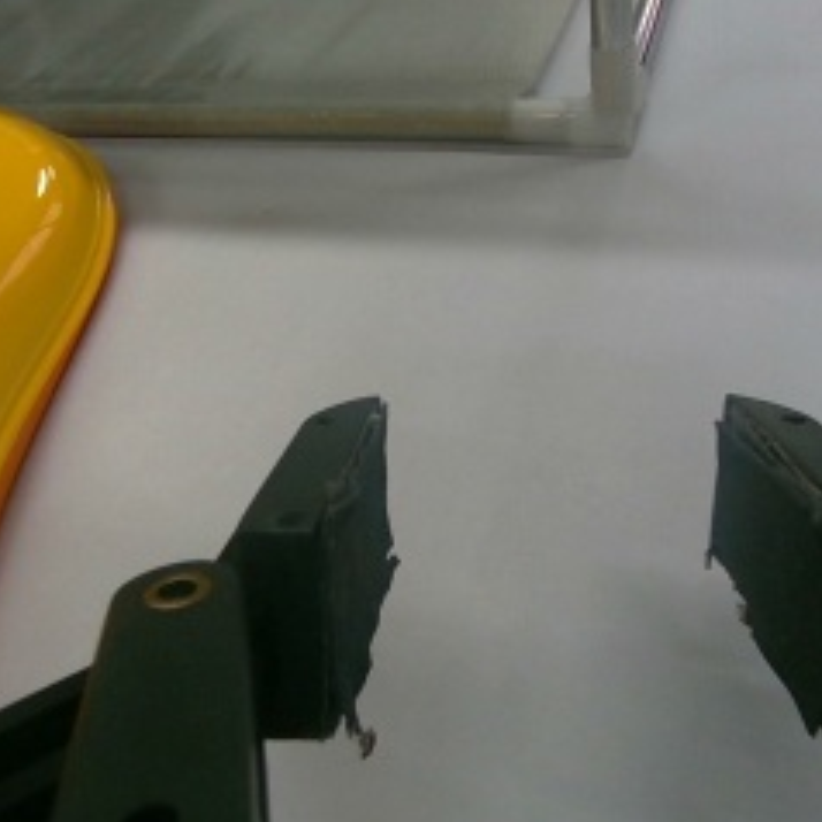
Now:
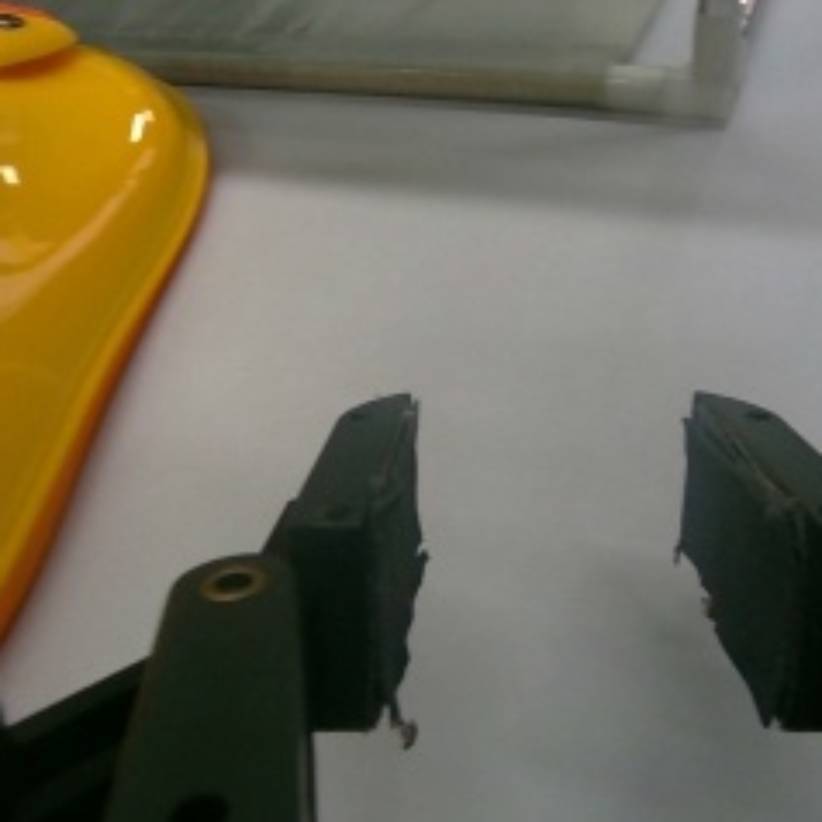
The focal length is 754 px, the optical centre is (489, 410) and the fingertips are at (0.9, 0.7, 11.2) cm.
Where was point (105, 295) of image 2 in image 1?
[11, 362]
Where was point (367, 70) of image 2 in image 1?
[275, 115]
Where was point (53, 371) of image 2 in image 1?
out of view
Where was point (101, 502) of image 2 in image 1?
[15, 580]
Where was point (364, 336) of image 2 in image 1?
[285, 386]
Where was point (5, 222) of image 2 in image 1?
out of view
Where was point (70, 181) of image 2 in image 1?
out of view
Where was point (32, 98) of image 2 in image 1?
out of view
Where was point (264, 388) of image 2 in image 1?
[184, 446]
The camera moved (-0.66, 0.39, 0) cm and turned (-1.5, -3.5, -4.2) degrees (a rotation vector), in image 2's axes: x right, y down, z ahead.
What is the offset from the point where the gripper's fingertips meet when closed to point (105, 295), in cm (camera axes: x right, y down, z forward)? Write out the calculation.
In image 1: (11, 362)
Lens distortion: small
Corrected for the turn = (11, 362) rotated by (1.5, 3.5, 4.2) degrees = (77, 312)
Disparity in x = 77 - 105 = -28 px
Pixels from centre = 77 - 489 = -412 px
Depth = (focal length * move right - pixels from centre * move ahead) / disparity = (754 * (-0.66) - (-412) * 0) / (-28) = (-497.64 - 0) / (-28) = -497.64 / (-28) = 17.8 cm
Right of the camera = (x - centre x) * depth / focal length = (105 - 489) * 17.8 / 754 = -9.1 cm
Down from the camera = (y - centre y) * depth / focal length = (295 - 410) * 17.8 / 754 = -2.7 cm
Offset = (right, down, depth) - fingertips = (-9.1, -2.7, 17.8) - (0.9, 0.7, 11.2) = (-10.0, -3.4, 6.6) cm
Would closing now pinch that exact spot? no
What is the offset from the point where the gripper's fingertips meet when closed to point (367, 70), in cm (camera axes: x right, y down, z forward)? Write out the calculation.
In image 1: (275, 115)
Lens distortion: small
Corrected for the turn = (275, 115) rotated by (1.5, 3.5, 4.2) degrees = (345, 83)
Disparity in x = 345 - 367 = -22 px
Pixels from centre = 345 - 489 = -144 px
Depth = (focal length * move right - pixels from centre * move ahead) / disparity = (754 * (-0.66) - (-144) * 0) / (-22) = (-497.64 - 0) / (-22) = -497.64 / (-22) = 22.6 cm
Right of the camera = (x - centre x) * depth / focal length = (367 - 489) * 22.6 / 754 = -3.7 cm
Down from the camera = (y - centre y) * depth / focal length = (70 - 410) * 22.6 / 754 = -10.2 cm
Offset = (right, down, depth) - fingertips = (-3.7, -10.2, 22.6) - (0.9, 0.7, 11.2) = (-4.6, -10.9, 11.4) cm
Would closing now pinch that exact spot? no
